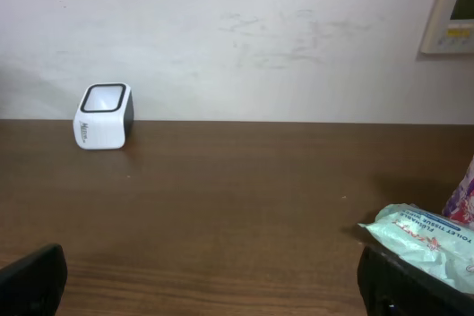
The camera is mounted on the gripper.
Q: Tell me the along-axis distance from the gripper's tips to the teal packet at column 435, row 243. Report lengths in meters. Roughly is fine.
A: 0.15
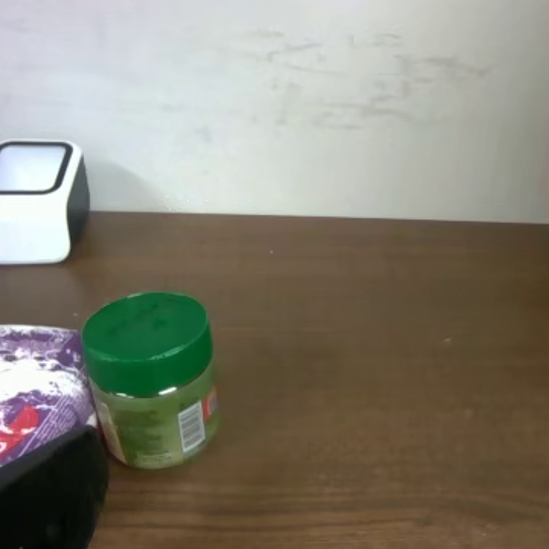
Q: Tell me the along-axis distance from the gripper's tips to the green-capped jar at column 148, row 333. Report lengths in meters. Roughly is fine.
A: 0.16
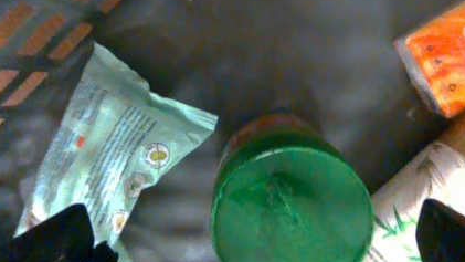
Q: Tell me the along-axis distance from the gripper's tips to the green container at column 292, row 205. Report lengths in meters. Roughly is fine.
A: 0.04
